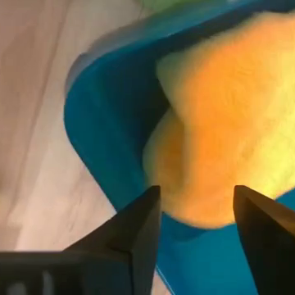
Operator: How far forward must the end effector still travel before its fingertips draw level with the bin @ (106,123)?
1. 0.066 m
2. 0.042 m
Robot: 2. 0.042 m
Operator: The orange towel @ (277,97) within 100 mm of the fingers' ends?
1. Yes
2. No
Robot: 1. Yes
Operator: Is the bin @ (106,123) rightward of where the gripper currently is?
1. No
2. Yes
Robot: 1. No
